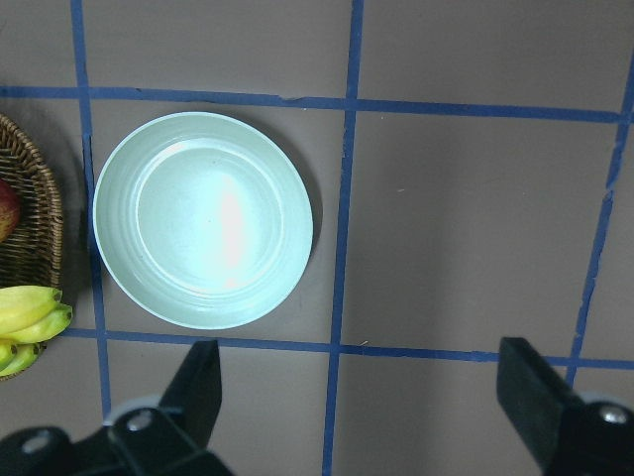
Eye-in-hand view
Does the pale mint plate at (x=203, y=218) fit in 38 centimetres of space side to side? Yes
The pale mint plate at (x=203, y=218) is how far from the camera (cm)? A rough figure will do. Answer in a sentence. It's 43 centimetres away.
